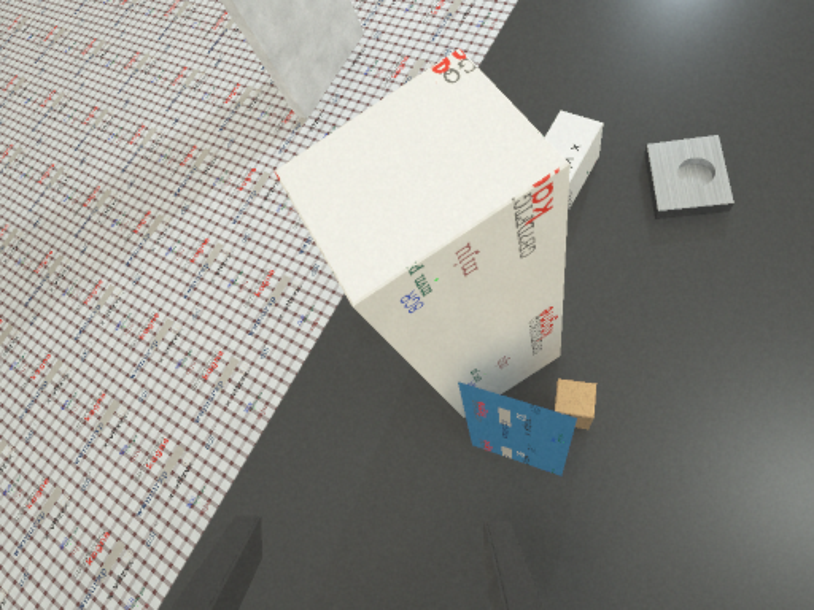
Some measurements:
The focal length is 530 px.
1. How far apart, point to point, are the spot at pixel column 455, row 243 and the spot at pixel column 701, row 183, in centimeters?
around 32.3cm
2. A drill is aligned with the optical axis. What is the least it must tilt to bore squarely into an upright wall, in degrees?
around 65°
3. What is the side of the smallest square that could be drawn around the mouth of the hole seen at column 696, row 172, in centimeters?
around 2.6cm
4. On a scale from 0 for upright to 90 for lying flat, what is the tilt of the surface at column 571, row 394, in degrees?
around 90°
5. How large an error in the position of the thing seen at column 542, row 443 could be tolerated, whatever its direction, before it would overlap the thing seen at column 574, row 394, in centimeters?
around 0.9cm
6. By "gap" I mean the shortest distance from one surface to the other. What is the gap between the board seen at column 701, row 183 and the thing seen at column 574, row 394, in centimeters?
around 15.3cm
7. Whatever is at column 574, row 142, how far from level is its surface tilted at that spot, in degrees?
around 0°
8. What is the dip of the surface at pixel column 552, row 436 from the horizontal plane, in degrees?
around 78°
